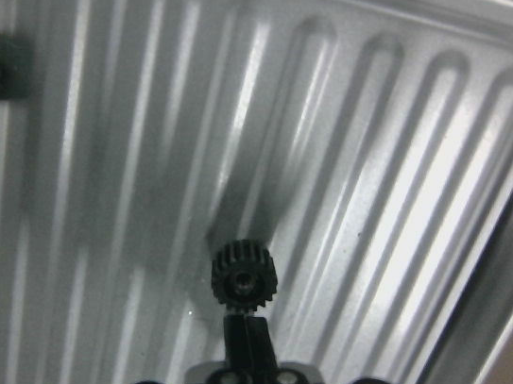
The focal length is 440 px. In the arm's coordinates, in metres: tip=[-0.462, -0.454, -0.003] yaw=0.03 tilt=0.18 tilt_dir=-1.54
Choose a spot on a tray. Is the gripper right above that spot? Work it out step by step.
Tray: pixel (363, 147)
Spot straight below the gripper: (244, 338)
Gap right in the image: about 0.036 m
Gap up in the image: about 0.072 m
Image right, in the arm's axes = (cos(yaw), sin(yaw)) = (cos(0.03), sin(0.03)) = (1.000, 0.030)
Image up, in the arm's axes = (-sin(yaw), cos(yaw)) = (-0.030, 1.000)
Move = gap right * image right + gap up * image up = 0.036 * (1.000, 0.030) + 0.072 * (-0.030, 1.000) = (0.034, 0.073) m
Goal = tip + move = (-0.462, -0.454) + (0.034, 0.073) = (-0.428, -0.381) m
Length of the move = sqrt(0.034^2 + 0.073^2) = 0.081 m
Lined up (within 0.02 m)? 0.081 >= 0.02, so no
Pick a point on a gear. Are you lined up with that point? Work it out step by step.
Gear: pixel (242, 279)
Spot straight below the gripper: (244, 338)
Gap right in the image: about -0.002 m
Gap up in the image: about 0.028 m
Image right, in the arm's axes = (cos(yaw), sin(yaw)) = (cos(0.03), sin(0.03)) = (1.000, 0.030)
Image up, in the arm's axes = (-sin(yaw), cos(yaw)) = (-0.030, 1.000)
Move = gap right * image right + gap up * image up = -0.002 * (1.000, 0.030) + 0.028 * (-0.030, 1.000) = (-0.003, 0.028) m
Goal = tip + move = (-0.462, -0.454) + (-0.003, 0.028) = (-0.465, -0.426) m
Length of the move = sqrt((-0.003)^2 + 0.028^2) = 0.028 m
Lined up (within 0.02 m)? 0.028 >= 0.02, so no
